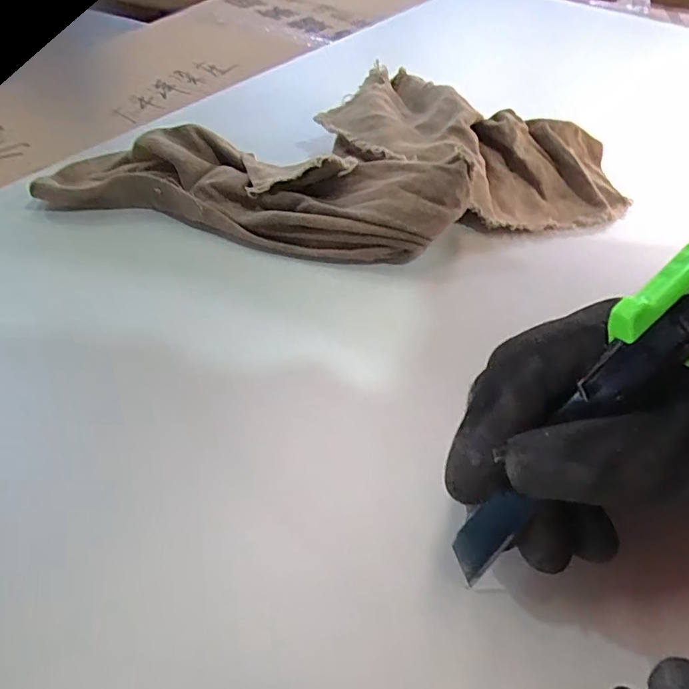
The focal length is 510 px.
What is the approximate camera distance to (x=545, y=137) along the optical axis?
0.368 meters

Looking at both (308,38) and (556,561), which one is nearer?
(556,561)

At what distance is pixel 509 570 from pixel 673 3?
2.089 m

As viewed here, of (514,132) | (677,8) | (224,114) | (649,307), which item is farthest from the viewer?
(677,8)

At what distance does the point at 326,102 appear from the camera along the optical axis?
588 mm

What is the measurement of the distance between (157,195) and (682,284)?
0.862 feet

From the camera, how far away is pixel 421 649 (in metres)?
0.161

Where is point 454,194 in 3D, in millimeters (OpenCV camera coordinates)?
(61, -83, 280)

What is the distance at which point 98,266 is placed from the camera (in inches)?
10.35

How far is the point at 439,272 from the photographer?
0.949 feet

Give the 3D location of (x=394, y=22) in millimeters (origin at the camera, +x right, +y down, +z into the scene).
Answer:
(63, -410, 646)

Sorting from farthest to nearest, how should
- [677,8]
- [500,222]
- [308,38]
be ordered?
1. [677,8]
2. [308,38]
3. [500,222]

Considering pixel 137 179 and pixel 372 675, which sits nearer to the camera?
pixel 372 675

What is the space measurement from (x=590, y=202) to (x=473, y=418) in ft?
0.848

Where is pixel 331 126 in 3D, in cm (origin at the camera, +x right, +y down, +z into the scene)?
(-0.9, -14.9, 34.6)

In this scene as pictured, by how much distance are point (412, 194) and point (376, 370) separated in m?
0.106

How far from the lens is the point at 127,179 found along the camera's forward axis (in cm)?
28.5

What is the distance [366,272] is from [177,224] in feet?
0.372

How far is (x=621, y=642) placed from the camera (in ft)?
0.542

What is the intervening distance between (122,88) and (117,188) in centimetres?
19.8

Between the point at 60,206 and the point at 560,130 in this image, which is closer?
the point at 60,206

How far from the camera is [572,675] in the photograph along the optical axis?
0.517 ft

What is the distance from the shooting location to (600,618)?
0.170m
